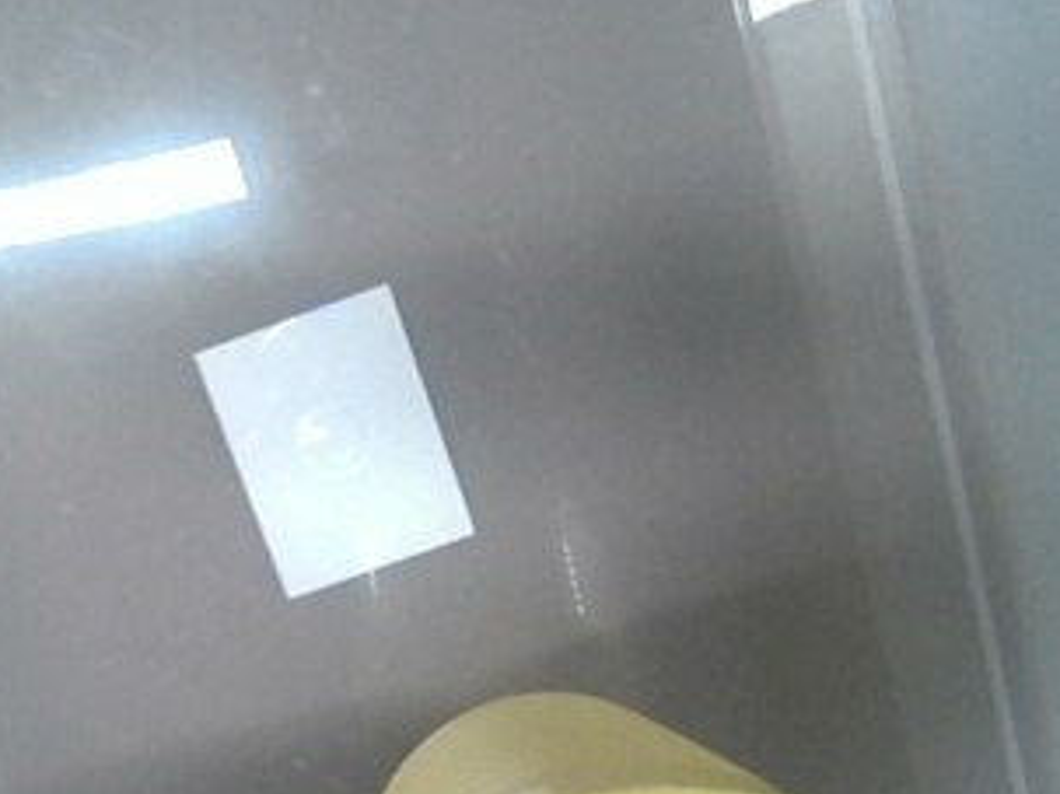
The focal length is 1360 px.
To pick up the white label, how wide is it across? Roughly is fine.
3 centimetres
